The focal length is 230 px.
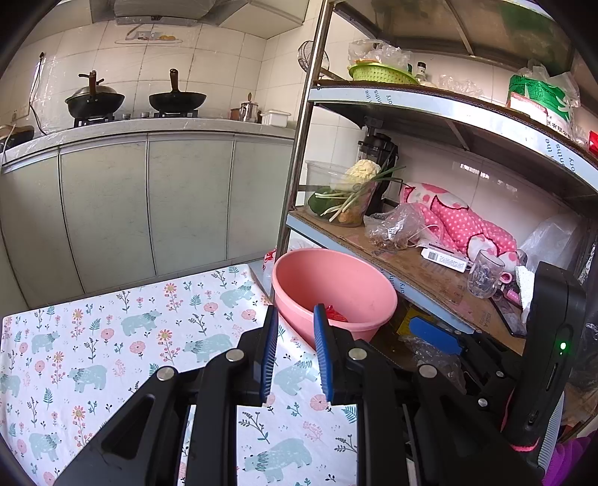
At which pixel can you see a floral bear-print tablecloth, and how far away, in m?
[112, 337], 0.228 m

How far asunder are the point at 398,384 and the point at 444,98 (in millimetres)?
489

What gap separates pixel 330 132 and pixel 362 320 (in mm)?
899

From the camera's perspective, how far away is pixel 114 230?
2.416 feet

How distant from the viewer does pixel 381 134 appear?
69.1 centimetres

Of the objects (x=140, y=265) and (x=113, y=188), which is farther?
(x=140, y=265)

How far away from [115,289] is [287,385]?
103.9 centimetres

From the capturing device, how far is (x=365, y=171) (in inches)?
23.58

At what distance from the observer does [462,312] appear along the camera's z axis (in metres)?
0.363

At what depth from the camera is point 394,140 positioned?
766 mm

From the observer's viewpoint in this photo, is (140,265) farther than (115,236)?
Yes

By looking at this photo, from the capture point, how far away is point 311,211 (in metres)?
0.663

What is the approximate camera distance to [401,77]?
418 mm

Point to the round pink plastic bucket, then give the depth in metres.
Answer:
(336,284), 0.509 metres

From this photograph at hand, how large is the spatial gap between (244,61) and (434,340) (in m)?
1.824

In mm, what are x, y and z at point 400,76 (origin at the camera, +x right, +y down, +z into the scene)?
(262, -457, 417)

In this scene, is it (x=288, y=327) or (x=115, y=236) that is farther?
(x=115, y=236)

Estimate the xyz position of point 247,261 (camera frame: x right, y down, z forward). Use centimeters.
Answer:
(-29.9, 3.8, 132.0)

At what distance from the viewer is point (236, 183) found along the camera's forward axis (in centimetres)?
104.7
